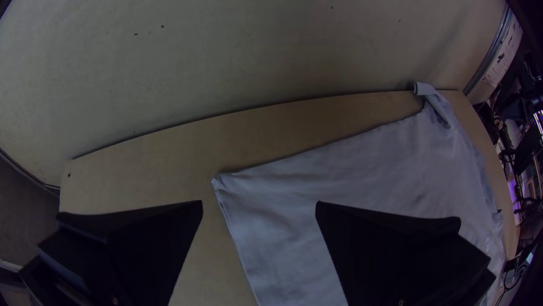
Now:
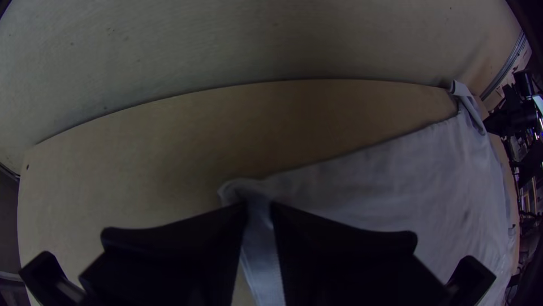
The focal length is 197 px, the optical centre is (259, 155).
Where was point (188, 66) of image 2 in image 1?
[190, 104]
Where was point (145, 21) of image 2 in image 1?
[161, 80]
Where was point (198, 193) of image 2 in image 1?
[200, 181]
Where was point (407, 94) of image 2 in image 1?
[358, 104]
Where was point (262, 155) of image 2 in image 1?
[237, 158]
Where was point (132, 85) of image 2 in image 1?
[154, 117]
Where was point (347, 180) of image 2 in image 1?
[292, 171]
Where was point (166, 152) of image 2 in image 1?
[181, 159]
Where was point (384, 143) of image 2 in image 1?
[325, 145]
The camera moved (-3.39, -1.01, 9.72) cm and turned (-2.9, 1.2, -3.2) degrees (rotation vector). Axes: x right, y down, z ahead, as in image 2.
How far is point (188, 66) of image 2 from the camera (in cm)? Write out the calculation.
In image 1: (190, 104)
Lens distortion: too large to triangulate
Estimated depth: about 15.3 cm
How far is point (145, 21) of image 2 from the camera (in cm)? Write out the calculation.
In image 1: (161, 80)
Lens distortion: too large to triangulate
Estimated depth: about 10.0 cm
